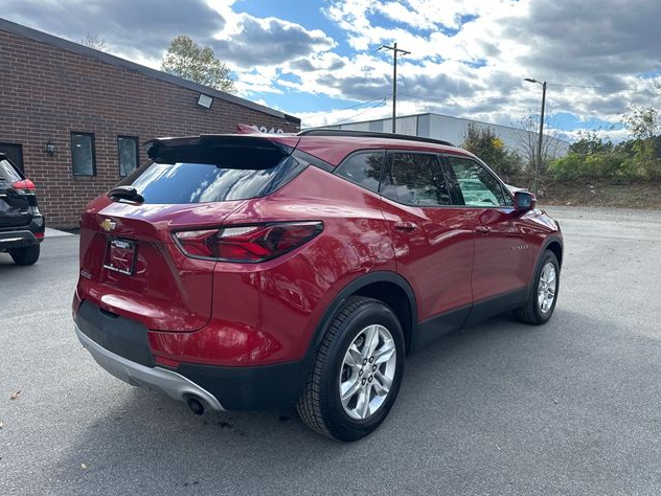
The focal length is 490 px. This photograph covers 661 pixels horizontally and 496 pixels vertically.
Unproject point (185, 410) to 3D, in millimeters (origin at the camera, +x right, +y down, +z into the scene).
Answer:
(-912, 1024, 3112)

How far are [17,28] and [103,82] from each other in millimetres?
2163

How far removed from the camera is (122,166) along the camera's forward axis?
14.2m

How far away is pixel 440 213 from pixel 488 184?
3.45ft

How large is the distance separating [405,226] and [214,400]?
4.82 feet

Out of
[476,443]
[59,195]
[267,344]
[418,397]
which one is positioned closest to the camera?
[267,344]

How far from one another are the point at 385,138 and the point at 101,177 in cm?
1232

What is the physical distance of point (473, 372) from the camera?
148 inches

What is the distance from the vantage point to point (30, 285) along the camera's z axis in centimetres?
631

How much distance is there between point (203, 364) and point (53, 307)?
3.88 meters

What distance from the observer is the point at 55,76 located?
1253 centimetres

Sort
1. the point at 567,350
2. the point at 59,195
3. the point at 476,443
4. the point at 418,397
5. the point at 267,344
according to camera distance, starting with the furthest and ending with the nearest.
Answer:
the point at 59,195, the point at 567,350, the point at 418,397, the point at 476,443, the point at 267,344

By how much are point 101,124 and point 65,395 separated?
11.9 m

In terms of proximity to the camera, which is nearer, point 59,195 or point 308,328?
point 308,328

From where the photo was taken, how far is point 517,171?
30490 millimetres

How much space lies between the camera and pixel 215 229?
2.28m

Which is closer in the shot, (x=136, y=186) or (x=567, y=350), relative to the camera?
(x=136, y=186)

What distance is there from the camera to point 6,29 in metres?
11.7

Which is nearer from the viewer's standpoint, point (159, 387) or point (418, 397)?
point (159, 387)

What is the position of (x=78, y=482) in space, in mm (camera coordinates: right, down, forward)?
(-1218, 1137, 2393)

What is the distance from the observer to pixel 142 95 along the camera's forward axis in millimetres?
14105

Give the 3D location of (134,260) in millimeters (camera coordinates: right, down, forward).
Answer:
(-1005, 61, 2534)

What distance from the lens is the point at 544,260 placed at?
4792 millimetres
